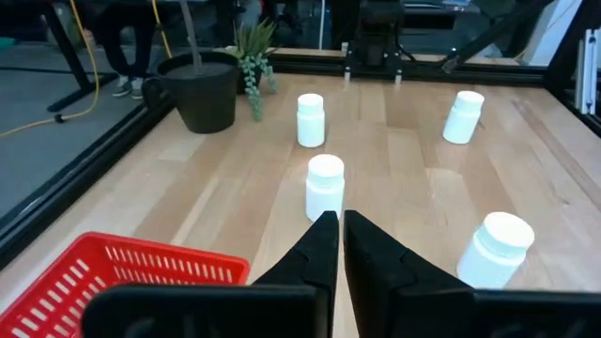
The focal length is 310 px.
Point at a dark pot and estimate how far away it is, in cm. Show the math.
Position in the image: (203, 94)
Endpoints: (171, 96), (235, 89)
Span in pixels = √((235 - 171)² + (96 - 89)²) = 64 px
Actual span ≈ 9.2 cm
Depth = focal length × actual span / span in pixels = 310 × 9.2 / 64 = 44.6 cm
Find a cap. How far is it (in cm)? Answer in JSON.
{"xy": [505, 234], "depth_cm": 23.0}
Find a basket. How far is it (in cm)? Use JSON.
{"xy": [105, 261], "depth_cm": 26.3}
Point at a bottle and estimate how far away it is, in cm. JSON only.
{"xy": [493, 257], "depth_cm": 23.9}
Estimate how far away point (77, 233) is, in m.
0.323
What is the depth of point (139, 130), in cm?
46.6
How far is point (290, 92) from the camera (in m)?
0.594
